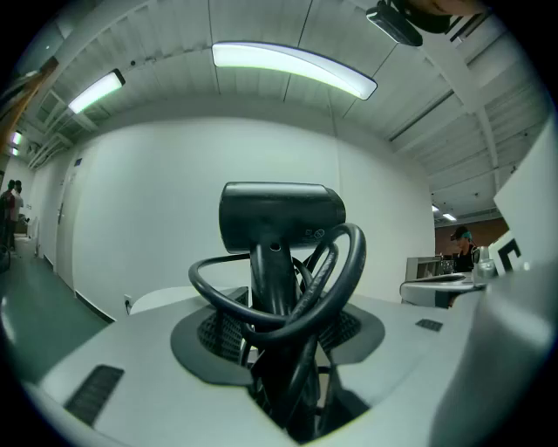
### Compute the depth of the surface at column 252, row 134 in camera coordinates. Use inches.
41.7in.

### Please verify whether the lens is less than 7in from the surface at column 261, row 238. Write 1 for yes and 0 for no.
1

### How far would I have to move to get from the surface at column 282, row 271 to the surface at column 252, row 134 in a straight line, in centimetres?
130.6cm.

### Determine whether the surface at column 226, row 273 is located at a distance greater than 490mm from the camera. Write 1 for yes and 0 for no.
1

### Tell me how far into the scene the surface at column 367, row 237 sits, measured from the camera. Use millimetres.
1111mm.

